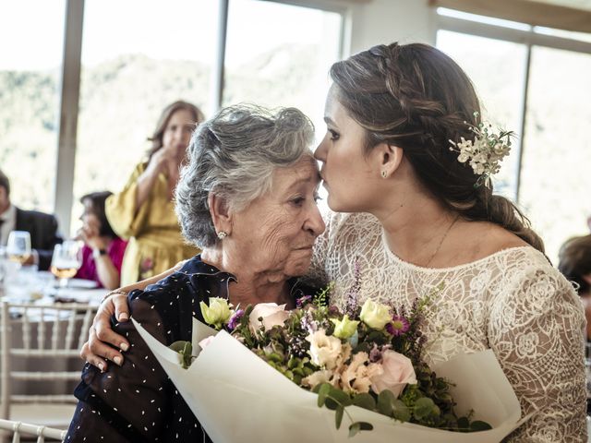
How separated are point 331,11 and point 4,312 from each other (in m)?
4.72

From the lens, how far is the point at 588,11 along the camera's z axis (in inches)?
306

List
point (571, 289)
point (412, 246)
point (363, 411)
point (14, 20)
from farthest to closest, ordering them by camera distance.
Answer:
point (14, 20)
point (412, 246)
point (571, 289)
point (363, 411)

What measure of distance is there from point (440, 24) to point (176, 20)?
100 inches

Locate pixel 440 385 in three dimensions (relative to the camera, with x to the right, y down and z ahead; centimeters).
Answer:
(25, 28, 132)

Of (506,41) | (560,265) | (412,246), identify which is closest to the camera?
(412,246)

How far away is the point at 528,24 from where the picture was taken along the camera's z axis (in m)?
7.73

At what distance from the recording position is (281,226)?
1.77 meters

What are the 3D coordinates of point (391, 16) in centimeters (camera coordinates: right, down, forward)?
(88, -188, 708)

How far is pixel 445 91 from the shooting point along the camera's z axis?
1692mm

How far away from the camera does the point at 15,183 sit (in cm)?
619

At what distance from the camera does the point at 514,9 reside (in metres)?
7.50

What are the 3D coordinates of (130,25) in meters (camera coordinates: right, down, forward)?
(-1.35, -1.61, 6.36)

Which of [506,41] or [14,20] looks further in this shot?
[506,41]

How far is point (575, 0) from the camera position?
766cm

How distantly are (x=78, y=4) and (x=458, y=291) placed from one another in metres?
5.18

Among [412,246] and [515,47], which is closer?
[412,246]

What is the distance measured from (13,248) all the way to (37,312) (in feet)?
3.04

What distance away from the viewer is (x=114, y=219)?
4.39 m

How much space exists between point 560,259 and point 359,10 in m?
3.93

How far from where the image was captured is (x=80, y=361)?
371cm

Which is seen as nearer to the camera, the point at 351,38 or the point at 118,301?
the point at 118,301

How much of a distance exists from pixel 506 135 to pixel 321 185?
17.2 inches
